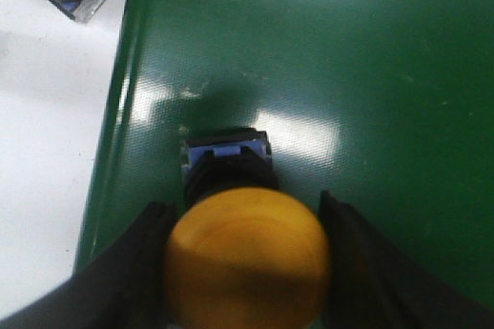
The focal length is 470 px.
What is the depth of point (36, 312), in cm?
7.1
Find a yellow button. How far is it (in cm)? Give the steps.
Location: (247, 271)
Opposite edges: (164, 271), (329, 271)
Span in the image = 329 - 164 = 165 px
Real span ~ 3.8 cm
Distance from the camera = focal length * real span / span in the image = 470 * 3.8 / 165 = 10.8 cm
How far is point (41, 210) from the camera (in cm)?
24.6
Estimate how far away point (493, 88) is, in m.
0.19
